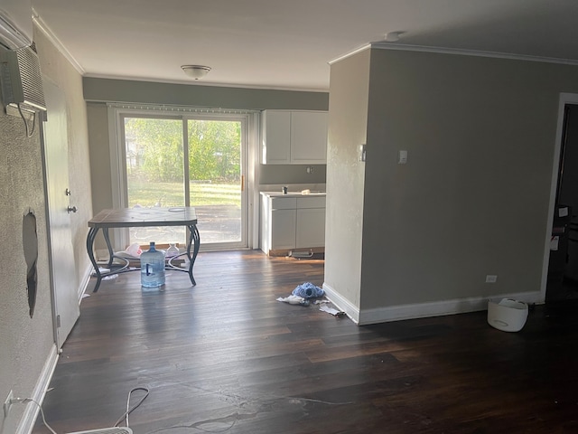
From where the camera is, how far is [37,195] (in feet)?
8.14

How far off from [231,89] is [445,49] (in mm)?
2952

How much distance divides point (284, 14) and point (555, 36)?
1.89m

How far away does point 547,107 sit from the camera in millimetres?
3623

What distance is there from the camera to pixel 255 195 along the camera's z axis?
5.97 meters

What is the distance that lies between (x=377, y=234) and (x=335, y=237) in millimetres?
553

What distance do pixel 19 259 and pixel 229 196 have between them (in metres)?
3.95

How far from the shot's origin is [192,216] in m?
4.34

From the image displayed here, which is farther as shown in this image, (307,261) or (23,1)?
(307,261)

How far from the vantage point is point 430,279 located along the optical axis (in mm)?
3584

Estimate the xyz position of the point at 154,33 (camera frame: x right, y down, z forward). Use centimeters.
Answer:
(-95, -130, 295)

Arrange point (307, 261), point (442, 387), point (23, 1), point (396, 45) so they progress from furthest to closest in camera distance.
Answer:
1. point (307, 261)
2. point (396, 45)
3. point (442, 387)
4. point (23, 1)

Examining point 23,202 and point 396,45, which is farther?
point 396,45

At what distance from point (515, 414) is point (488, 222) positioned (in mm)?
1772

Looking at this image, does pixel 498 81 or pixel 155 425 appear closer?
pixel 155 425

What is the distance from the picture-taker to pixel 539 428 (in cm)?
218

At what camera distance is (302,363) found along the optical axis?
281cm

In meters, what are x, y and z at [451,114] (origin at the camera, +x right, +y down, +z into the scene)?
(1.32, -0.84, 3.38)

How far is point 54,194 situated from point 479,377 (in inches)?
122

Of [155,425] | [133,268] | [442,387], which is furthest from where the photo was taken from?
[133,268]

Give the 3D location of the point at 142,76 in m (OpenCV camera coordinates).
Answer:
(-1.72, -1.65, 4.87)

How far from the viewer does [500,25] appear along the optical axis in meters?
2.62

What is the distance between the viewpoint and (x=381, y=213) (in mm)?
3359
